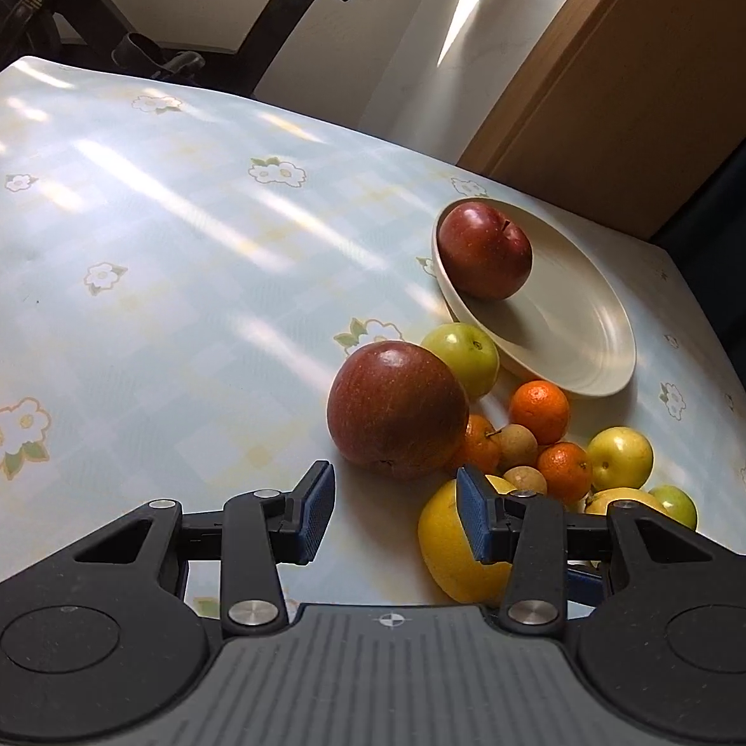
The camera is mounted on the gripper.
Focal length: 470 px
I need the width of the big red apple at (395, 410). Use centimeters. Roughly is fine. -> 6 centimeters
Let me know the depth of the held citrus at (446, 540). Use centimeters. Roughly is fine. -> 19 centimeters
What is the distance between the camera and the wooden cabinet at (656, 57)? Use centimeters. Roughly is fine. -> 38 centimeters
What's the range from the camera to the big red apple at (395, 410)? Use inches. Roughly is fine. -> 7 inches
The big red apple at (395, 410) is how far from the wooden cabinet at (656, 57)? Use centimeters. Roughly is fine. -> 49 centimeters
